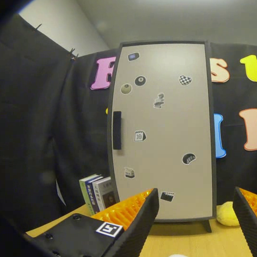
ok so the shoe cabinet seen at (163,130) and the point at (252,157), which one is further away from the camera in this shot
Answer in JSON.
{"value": "point at (252,157)"}
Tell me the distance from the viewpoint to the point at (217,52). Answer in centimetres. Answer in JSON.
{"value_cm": 89.0}
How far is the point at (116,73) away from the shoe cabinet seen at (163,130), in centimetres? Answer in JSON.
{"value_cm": 32.0}
